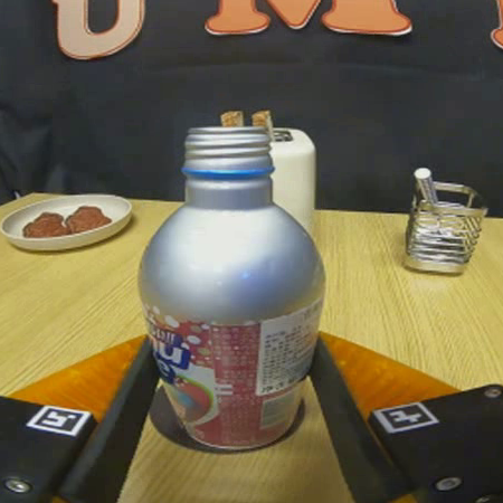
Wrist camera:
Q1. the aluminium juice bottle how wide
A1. Close to 6.1 cm.

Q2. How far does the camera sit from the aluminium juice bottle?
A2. 10.2 cm or so.

